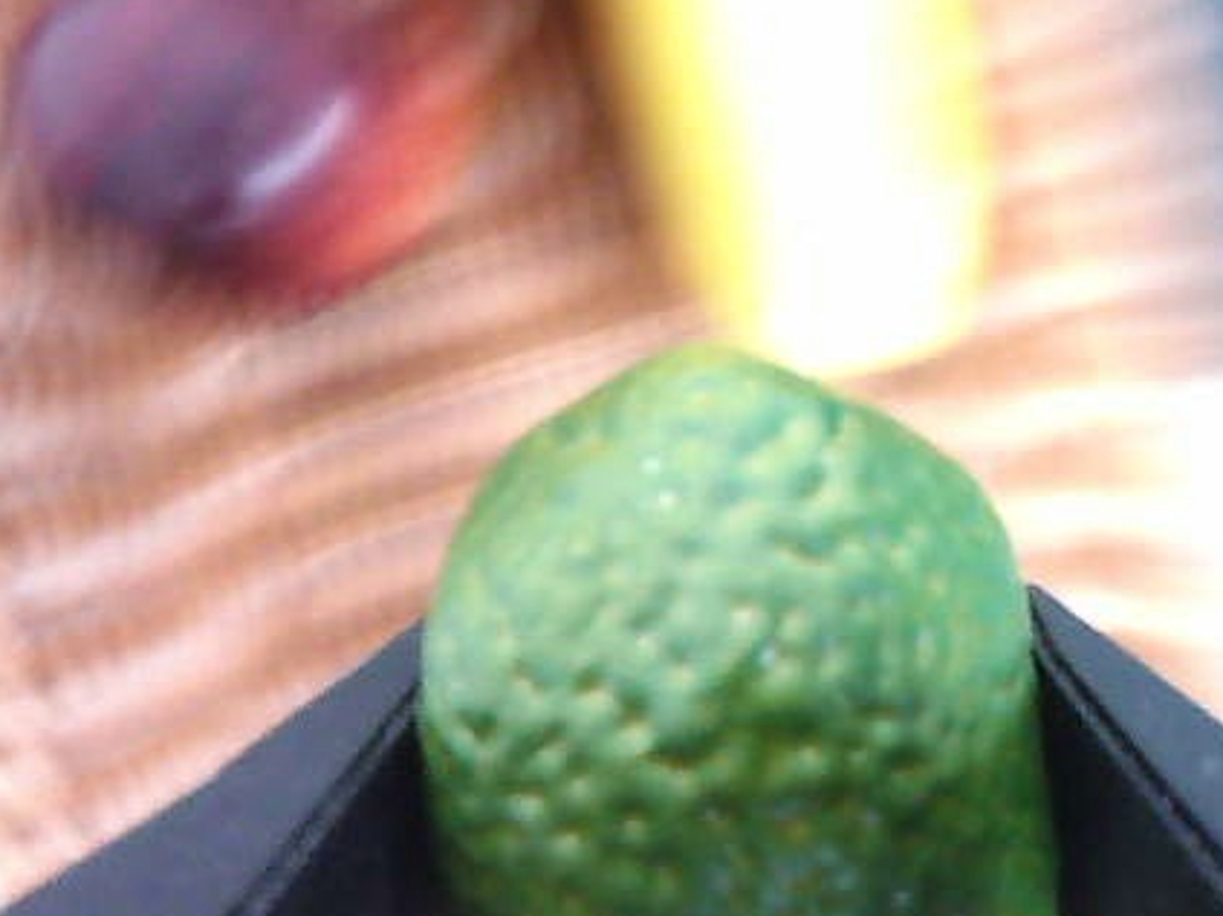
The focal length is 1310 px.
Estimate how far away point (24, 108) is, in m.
0.203
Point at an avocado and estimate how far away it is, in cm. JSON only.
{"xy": [735, 692], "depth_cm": 8.6}
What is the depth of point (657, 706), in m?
0.086
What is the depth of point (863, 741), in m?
0.087
